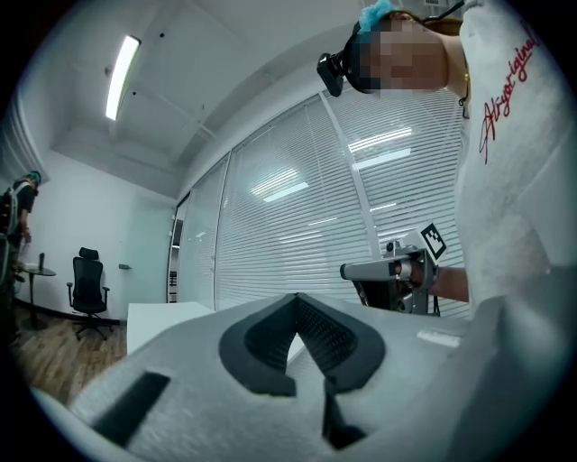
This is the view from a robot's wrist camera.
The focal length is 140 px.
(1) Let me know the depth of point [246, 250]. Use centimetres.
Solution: about 87.5 cm
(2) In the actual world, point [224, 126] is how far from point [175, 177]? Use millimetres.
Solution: about 1658 mm
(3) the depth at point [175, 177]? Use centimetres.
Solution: about 243.8 cm
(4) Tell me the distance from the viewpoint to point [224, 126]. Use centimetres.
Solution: about 198.3 cm
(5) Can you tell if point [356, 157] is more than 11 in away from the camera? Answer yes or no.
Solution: yes
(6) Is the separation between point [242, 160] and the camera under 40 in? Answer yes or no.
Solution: no
